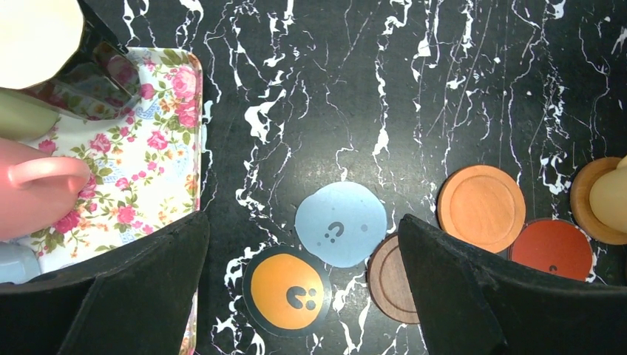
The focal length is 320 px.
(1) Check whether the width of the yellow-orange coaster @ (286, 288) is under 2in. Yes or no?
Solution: no
